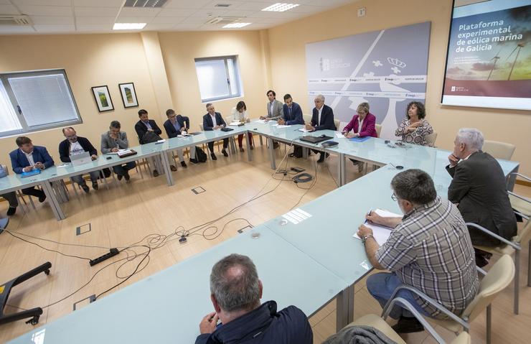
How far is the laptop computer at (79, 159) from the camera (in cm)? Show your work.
Edges: (70, 160), (90, 155)
Real size ≈ 34.0 cm
Size in pixels = √((90 − 70)² + (160 − 155)²) = 21 px
Focal length ≈ 260 px
Distance from the camera = focal length × real size ÷ size in pixels = 260 × 34.0 ÷ 21 = 421.0 cm
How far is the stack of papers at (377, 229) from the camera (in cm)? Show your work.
Edges: (352, 235), (398, 214)
Real size ≈ 32.9 cm
Size in pixels = √((398 − 352)² + (235 − 214)²) = 51 px
Distance from the camera = focal length × real size ÷ size in pixels = 260 × 32.9 ÷ 51 = 167.7 cm
